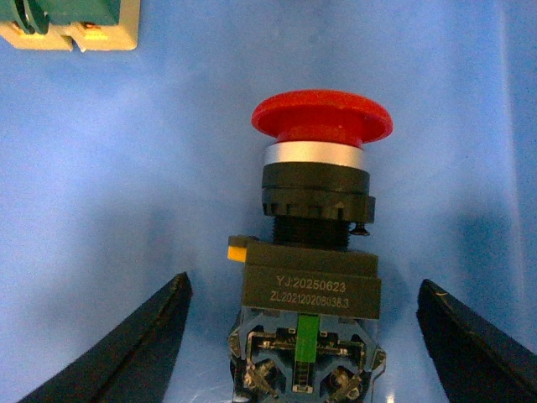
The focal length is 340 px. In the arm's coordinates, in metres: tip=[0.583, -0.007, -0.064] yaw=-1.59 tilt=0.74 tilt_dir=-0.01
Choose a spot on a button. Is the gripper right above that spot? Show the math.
Button: at (315, 252)
Going straight down, the gripper lands at: (297, 277)
Error right in the picture ≈ 0.002 m
Error up in the picture ≈ 0.005 m
Picture right, in the arm's axes = (cos(yaw), sin(yaw)) = (cos(-1.59), sin(-1.59)) = (-0.019, -1.000)
Picture up, in the arm's axes = (-sin(yaw), cos(yaw)) = (1.000, -0.019)
Move = error right × picture right + error up × picture up = 0.002 × (-0.019, -1.000) + 0.005 × (1.000, -0.019) = (0.005, -0.002) m
Target = tip + move = (0.583, -0.007) + (0.005, -0.002) = (0.588, -0.009) m
Length of the move = √(0.005² + (-0.002)²) = 0.005 m
Lined up (within 0.02 m)? 0.005 < 0.02, so yes
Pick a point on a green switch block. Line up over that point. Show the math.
Green switch block: at (71, 18)
Going straight down, the gripper lands at: (297, 277)
Error right in the picture ≈ -0.069 m
Error up in the picture ≈ 0.074 m
Picture right, in the arm's axes = (cos(yaw), sin(yaw)) = (cos(-1.59), sin(-1.59)) = (-0.019, -1.000)
Picture up, in the arm's axes = (-sin(yaw), cos(yaw)) = (1.000, -0.019)
Move = error right × picture right + error up × picture up = -0.069 × (-0.019, -1.000) + 0.074 × (1.000, -0.019) = (0.075, 0.068) m
Target = tip + move = (0.583, -0.007) + (0.075, 0.068) = (0.658, 0.061) m
Length of the move = √(0.075² + 0.068²) = 0.101 m
Lined up before the move (within 0.02 m)? 0.101 ≥ 0.02, so no
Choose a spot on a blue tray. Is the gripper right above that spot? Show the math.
Blue tray: at (126, 168)
Going straight down, the gripper lands at: (297, 277)
Error right in the picture ≈ -0.058 m
Error up in the picture ≈ 0.035 m
Picture right, in the arm's axes = (cos(yaw), sin(yaw)) = (cos(-1.59), sin(-1.59)) = (-0.019, -1.000)
Picture up, in the arm's axes = (-sin(yaw), cos(yaw)) = (1.000, -0.019)
Move = error right × picture right + error up × picture up = -0.058 × (-0.019, -1.000) + 0.035 × (1.000, -0.019) = (0.036, 0.057) m
Target = tip + move = (0.583, -0.007) + (0.036, 0.057) = (0.619, 0.050) m
Length of the move = √(0.036² + 0.057²) = 0.067 m
Lined up (within 0.02 m)? 0.067 ≥ 0.02, so no
